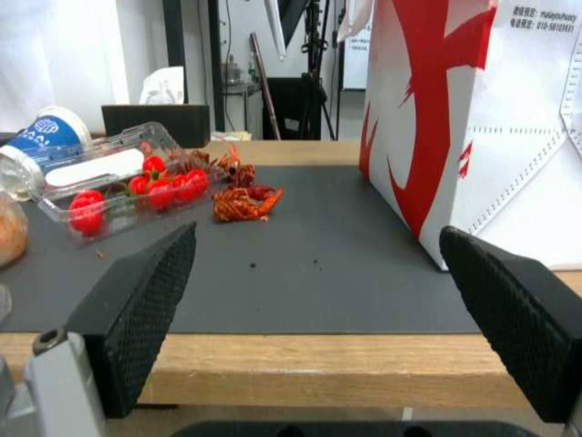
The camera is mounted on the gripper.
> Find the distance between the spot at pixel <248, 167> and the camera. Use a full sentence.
From where the picture was taken, the spot at pixel <248, 167> is about 455 millimeters away.
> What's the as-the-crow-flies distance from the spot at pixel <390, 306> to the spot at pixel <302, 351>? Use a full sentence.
Going straight from the spot at pixel <390, 306> to the spot at pixel <302, 351> covers 82 millimeters.
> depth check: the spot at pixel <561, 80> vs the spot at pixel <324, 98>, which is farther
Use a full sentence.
Between the spot at pixel <561, 80> and the spot at pixel <324, 98>, the more distant from the lens is the spot at pixel <324, 98>.
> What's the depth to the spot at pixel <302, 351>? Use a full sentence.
The distance between the lens and the spot at pixel <302, 351> is 196 millimeters.
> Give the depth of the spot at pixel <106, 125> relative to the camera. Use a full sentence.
The range from the camera to the spot at pixel <106, 125> is 681 millimeters.
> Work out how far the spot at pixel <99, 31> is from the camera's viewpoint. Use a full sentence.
The spot at pixel <99, 31> sits 681 millimeters from the camera.
